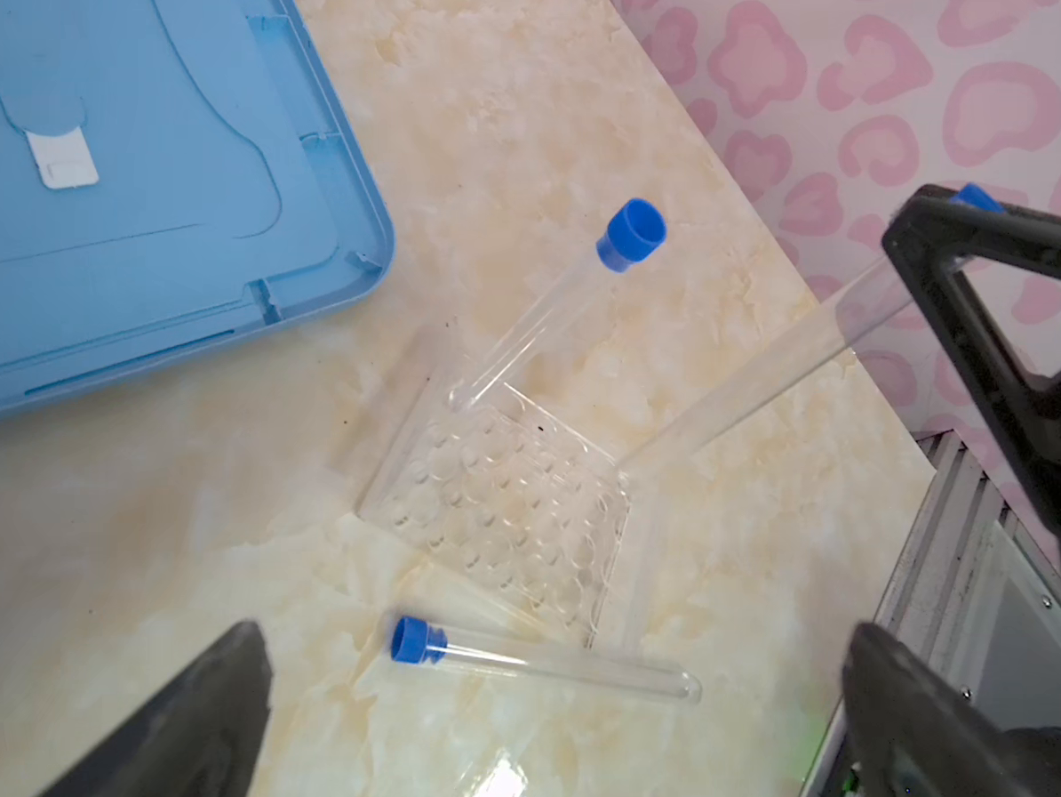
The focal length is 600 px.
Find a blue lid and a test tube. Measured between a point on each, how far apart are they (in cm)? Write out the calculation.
Blue lid: pixel (634, 233), depth ≈ 17.4 cm
Test tube: pixel (426, 644), depth ≈ 24.4 cm
Difference across the image ≈ 16.5 cm
Depth difference = 24.4 - 17.4 = 7.0 cm
Distance = √(difference across the image² + depth difference²) = √(16.5² + 7.0²) = 17.9 cm
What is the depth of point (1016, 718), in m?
0.419
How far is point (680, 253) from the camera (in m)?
0.439
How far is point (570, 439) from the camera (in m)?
0.330
